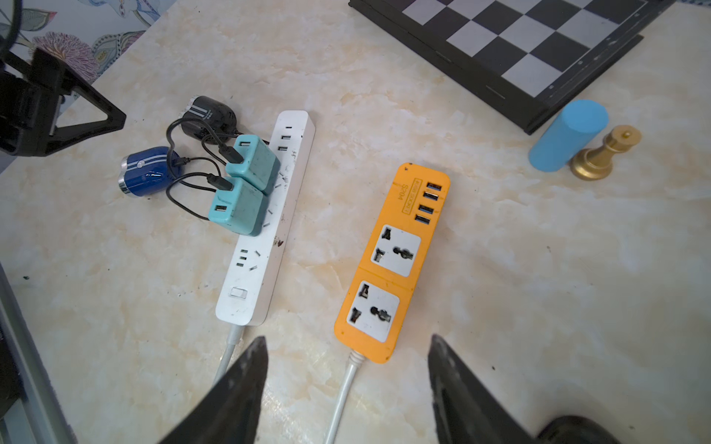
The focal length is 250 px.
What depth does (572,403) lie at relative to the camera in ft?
0.585

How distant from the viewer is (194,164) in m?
0.338

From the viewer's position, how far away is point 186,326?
260 mm

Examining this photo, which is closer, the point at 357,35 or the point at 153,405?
the point at 153,405

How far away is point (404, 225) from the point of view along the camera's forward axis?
0.217 m

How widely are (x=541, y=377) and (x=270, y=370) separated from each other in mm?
222

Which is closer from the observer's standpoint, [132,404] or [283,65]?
[132,404]

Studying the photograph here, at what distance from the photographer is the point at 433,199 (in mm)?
223

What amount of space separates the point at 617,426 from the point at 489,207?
164 millimetres

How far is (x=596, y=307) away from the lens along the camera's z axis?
0.638 feet

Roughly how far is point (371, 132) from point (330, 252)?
5.57 inches

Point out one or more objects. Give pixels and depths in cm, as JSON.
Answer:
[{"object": "white power strip", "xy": [265, 246], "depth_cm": 24.4}, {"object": "orange power strip", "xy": [384, 273], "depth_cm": 20.7}]

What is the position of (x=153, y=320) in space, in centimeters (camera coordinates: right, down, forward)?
(-21.1, 10.9, 27.0)

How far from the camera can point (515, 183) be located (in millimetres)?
240

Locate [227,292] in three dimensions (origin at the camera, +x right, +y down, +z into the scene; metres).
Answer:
(-0.113, 0.070, 0.235)

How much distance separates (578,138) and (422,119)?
0.141 metres

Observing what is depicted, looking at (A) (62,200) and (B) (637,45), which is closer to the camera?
(B) (637,45)

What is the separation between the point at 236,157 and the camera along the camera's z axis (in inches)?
8.63
